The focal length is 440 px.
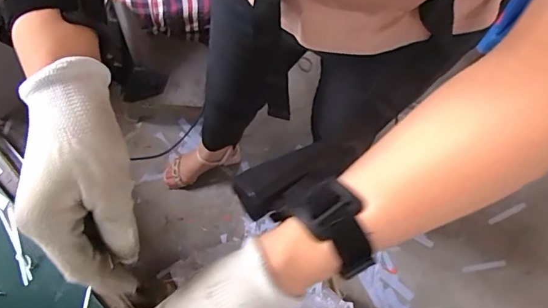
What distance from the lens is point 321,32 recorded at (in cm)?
44.3

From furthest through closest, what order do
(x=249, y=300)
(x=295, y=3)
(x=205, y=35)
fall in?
(x=205, y=35), (x=295, y=3), (x=249, y=300)

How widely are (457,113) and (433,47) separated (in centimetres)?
22.2

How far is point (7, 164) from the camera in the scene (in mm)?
433

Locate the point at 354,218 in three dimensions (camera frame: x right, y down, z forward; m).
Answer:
(0.044, 0.037, 0.254)

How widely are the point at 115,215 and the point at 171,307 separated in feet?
0.248

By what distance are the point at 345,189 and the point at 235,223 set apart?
97.8cm

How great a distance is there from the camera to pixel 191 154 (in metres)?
1.207

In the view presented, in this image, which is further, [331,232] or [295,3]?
[295,3]

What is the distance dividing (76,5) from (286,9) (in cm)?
23.4

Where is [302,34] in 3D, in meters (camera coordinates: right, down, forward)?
(0.026, -0.118, 0.458)

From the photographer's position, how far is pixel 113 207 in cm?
22.4

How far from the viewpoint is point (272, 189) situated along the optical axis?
0.291 m

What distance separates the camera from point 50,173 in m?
0.209

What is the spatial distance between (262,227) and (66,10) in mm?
1039

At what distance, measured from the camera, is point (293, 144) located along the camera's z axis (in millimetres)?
1319

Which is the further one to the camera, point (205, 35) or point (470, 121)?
point (205, 35)

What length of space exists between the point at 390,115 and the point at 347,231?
1.211 ft

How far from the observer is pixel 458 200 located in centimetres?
25.8

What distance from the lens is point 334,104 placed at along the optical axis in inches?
27.05

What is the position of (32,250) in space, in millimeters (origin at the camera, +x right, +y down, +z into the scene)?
(-235, 93, 388)

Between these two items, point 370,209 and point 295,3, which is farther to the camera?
point 295,3

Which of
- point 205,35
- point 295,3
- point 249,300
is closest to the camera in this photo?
point 249,300
